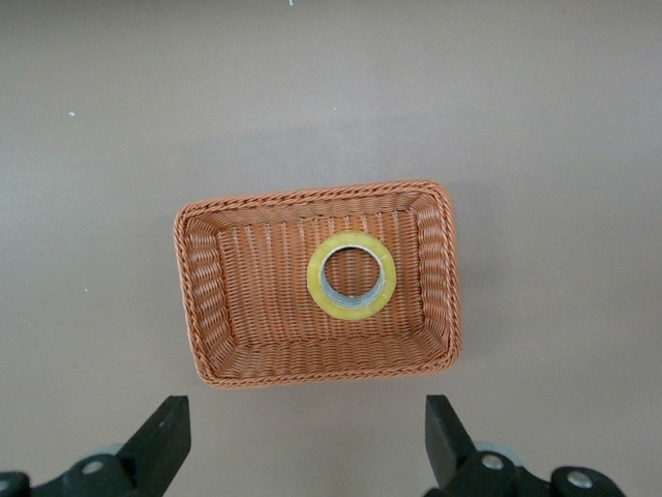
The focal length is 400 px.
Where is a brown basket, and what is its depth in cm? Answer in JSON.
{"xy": [261, 331], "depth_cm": 56.9}
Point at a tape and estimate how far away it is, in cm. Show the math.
Position in the image: (341, 305)
Edges: (307, 275), (395, 275)
Size in the image = 395 - 307 = 88 px
True size: about 11.1 cm
Distance from the camera = focal length * true size / size in the image = 400 * 11.1 / 88 = 50.5 cm
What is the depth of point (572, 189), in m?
0.530
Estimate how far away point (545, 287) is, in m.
0.548
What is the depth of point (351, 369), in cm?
51.9
